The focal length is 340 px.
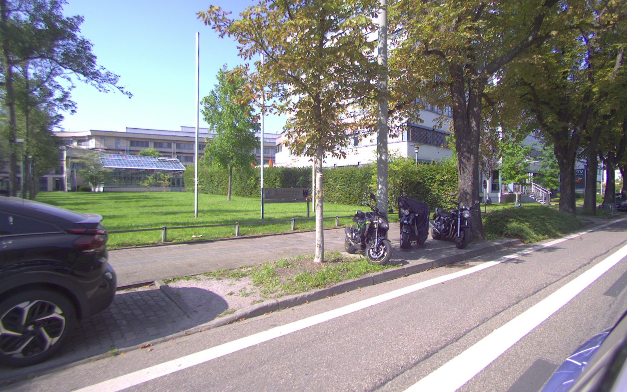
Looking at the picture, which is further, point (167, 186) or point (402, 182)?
point (167, 186)

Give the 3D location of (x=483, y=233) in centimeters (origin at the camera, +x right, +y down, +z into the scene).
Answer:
(547, 116, 1098)

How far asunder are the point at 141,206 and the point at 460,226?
19.4m

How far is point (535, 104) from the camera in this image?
17844mm

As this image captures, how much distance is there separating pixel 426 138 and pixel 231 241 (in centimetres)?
2628

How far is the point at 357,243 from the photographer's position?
747 cm

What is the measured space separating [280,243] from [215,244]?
67.6 inches

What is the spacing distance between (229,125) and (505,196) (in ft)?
106

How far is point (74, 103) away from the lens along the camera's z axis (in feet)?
47.6

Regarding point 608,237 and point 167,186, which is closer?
point 608,237

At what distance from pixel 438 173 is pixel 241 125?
1513 centimetres

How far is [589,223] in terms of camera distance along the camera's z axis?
53.7ft

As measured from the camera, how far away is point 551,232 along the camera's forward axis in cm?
1220

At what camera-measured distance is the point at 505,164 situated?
28.4 meters

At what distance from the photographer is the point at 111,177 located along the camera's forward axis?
48155 millimetres

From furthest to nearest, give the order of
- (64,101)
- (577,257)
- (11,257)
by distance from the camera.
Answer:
(64,101)
(577,257)
(11,257)

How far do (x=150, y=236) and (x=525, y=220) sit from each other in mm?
12069

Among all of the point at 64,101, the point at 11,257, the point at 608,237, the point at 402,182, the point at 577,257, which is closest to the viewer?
the point at 11,257

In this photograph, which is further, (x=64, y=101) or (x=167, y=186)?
(x=167, y=186)

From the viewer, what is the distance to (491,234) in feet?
35.5

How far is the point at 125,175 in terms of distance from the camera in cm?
5340

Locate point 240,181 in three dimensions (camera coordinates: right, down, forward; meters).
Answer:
(-8.43, -1.58, 38.71)

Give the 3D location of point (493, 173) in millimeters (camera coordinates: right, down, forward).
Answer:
(20987, -2565, 39564)
